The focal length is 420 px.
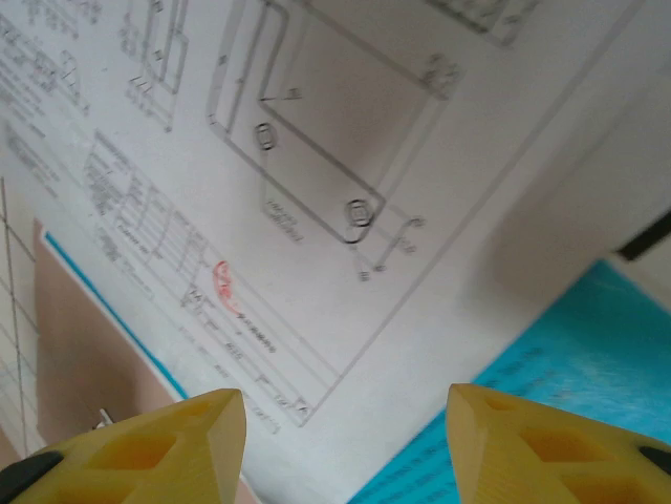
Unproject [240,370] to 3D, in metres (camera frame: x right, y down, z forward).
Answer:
(-0.043, 0.052, 0.188)

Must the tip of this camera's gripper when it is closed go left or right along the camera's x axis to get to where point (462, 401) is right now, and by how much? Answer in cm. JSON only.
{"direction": "right", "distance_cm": 2.3}

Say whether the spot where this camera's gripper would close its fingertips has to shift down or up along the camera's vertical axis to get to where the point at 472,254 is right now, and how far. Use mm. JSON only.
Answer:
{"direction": "up", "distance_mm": 35}

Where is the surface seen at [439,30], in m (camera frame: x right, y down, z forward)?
(0.024, -0.051, 0.093)

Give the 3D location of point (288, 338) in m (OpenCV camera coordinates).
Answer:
(-0.018, 0.032, 0.160)

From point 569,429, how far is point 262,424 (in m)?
0.153

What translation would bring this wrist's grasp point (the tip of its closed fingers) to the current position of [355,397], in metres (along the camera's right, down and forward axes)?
(0.005, 0.016, 0.056)

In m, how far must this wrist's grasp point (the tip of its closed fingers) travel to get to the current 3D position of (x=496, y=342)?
0.046

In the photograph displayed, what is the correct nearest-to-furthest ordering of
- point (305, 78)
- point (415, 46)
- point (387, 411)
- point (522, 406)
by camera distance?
point (522, 406)
point (415, 46)
point (305, 78)
point (387, 411)

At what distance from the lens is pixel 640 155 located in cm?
7.9

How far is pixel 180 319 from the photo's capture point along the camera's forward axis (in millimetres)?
206

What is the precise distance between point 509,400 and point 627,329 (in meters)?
0.035

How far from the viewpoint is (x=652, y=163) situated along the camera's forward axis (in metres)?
0.079

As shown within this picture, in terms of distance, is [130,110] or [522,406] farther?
[130,110]

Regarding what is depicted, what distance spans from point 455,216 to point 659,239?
0.138 feet

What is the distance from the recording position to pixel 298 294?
0.489 ft

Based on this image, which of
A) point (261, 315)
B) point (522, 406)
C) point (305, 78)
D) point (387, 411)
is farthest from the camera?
point (261, 315)

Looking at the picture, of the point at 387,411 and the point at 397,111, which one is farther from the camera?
the point at 387,411

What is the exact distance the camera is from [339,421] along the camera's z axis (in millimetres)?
159

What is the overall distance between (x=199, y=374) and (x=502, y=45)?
0.195 meters

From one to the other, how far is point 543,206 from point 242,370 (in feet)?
0.472

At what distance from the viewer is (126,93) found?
0.565ft

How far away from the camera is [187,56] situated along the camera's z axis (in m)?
0.144

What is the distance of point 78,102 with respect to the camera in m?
0.197

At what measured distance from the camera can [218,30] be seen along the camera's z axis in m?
0.132

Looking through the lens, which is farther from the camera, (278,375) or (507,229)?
(278,375)

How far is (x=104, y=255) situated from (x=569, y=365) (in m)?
0.235
